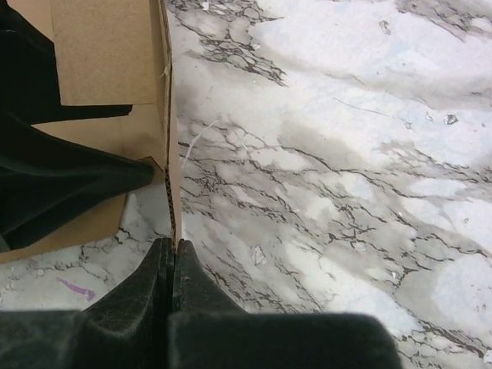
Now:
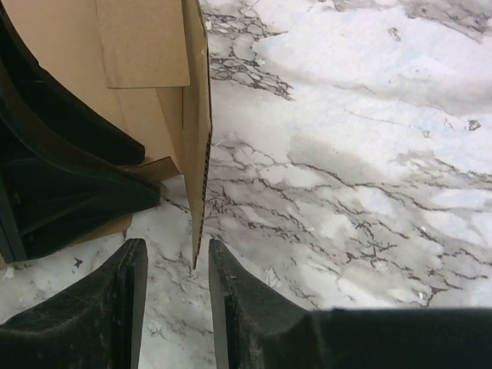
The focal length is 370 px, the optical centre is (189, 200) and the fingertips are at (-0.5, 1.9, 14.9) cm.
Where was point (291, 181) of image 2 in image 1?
[280, 164]
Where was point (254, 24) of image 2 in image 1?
[251, 7]
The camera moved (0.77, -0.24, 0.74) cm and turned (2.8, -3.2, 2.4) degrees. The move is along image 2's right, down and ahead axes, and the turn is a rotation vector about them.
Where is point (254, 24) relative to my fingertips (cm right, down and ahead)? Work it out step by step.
Match in image 1: (251, 7)
Lens distortion: small
Corrected for the turn = (251, 7) rotated by (-2.8, 3.2, -2.4) degrees = (263, 25)
Shift in x = 263 - 254 = 9 px, too small to triangulate
Depth by eye ~ 26.7 cm
Right of the camera ~ 4.8 cm
Down from the camera ~ -12.9 cm
Offset = (right, down, depth) - fingertips = (4.8, -12.9, 26.7) - (-0.5, 1.9, 14.9) = (5.3, -14.8, 11.8) cm
If I closed now, would that point be between the fingertips? no
